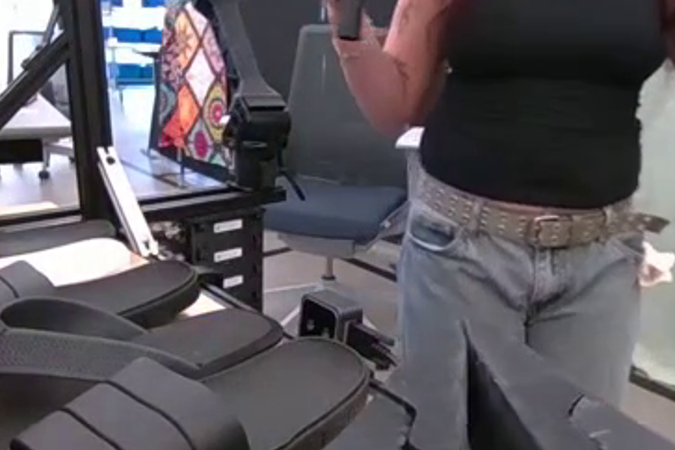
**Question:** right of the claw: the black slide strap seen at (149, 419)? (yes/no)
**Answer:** No

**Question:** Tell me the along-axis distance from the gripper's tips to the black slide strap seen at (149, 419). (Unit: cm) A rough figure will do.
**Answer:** 13 centimetres

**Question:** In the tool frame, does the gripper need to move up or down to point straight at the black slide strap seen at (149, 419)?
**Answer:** Down

